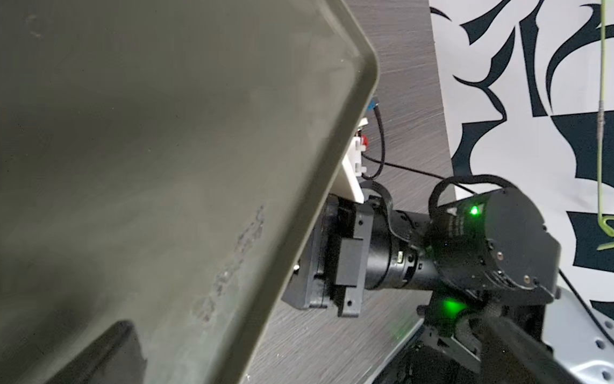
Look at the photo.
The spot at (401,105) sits 0.593 meters from the camera.
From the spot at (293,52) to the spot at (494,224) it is 0.153 meters.
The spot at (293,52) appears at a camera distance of 0.150 meters.
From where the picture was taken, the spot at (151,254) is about 0.117 meters away.
